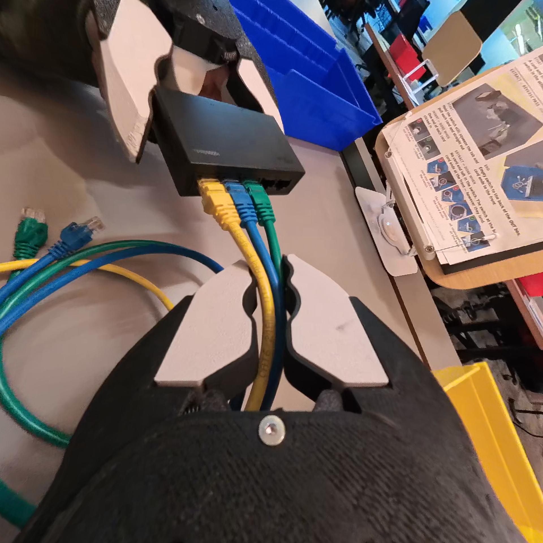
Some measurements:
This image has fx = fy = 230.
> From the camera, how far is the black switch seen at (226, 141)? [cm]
12.6 cm
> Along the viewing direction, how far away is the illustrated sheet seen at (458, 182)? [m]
0.381 m
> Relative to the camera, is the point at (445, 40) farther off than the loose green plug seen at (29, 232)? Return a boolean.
true
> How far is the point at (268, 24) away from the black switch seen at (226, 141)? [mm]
489 mm
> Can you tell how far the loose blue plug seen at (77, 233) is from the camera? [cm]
17.1 cm
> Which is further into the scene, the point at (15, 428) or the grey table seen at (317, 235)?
the grey table seen at (317, 235)
